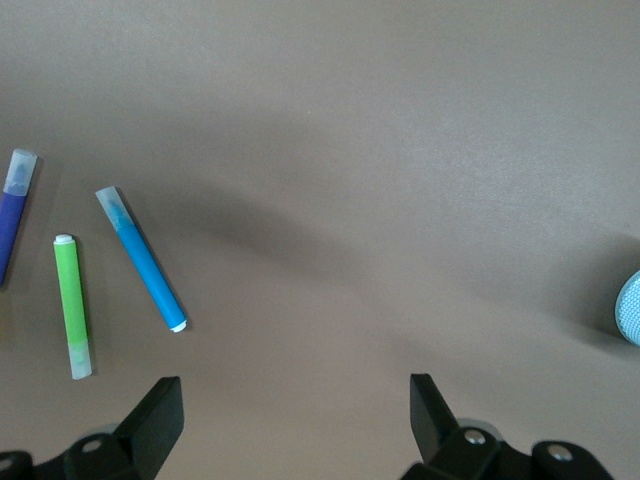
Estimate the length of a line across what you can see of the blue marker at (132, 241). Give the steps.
Real span: about 13.1 cm
Opposite edges: (104, 189), (181, 330)
Apparent span = sqrt((181 - 104)^2 + (330 - 189)^2) = 161 px
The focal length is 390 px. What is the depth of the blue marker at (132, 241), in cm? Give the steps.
Depth = focal length * real span / apparent span = 390 * 13.1 / 161 = 31.7 cm
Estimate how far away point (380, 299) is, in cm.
32.1
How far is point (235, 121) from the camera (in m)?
0.295
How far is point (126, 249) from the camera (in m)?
0.313
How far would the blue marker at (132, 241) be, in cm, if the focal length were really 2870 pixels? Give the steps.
Depth = focal length * real span / apparent span = 2870 * 13.1 / 161 = 233.5 cm
